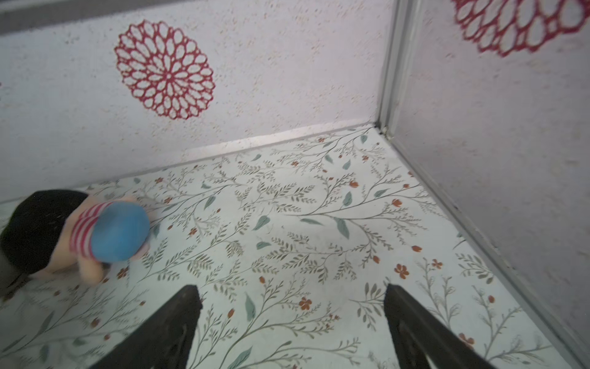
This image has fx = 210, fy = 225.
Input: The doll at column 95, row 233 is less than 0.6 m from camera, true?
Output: yes
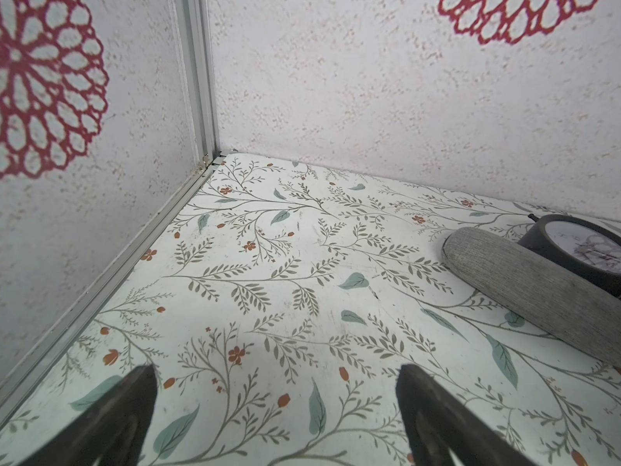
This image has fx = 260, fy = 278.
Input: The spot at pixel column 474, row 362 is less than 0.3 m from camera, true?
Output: yes
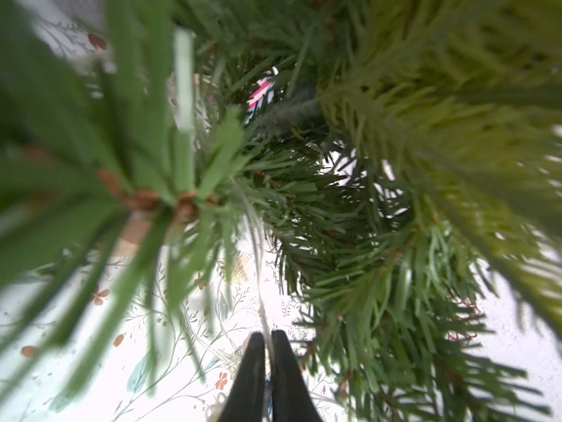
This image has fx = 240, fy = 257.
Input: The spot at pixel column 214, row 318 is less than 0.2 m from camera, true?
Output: no
